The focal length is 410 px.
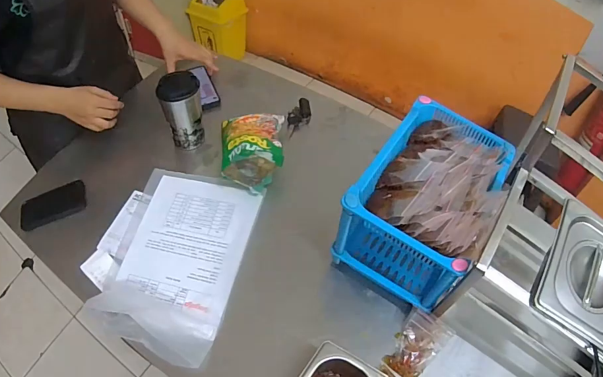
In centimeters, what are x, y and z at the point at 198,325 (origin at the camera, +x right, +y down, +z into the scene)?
(-16.4, 21.6, 60.4)

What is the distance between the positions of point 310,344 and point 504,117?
1.45 m

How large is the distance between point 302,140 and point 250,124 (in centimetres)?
13.0

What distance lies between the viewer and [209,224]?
0.74 meters

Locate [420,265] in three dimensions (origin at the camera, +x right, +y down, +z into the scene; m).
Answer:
(0.216, 0.133, 0.703)

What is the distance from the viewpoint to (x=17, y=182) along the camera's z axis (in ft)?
5.60

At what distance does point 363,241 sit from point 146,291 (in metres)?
0.40

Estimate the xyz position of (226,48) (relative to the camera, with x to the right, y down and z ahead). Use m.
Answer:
(-0.416, -0.826, 2.243)

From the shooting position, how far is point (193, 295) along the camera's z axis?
64.9 centimetres

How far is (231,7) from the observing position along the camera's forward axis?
6.671ft

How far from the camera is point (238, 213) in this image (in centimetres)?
76.1

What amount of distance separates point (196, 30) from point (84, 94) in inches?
65.81

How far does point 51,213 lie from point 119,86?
14.13 inches

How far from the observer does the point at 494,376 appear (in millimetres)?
603

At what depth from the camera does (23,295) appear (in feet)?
4.65

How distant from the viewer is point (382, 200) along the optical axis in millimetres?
603

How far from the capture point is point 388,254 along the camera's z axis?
0.72 metres
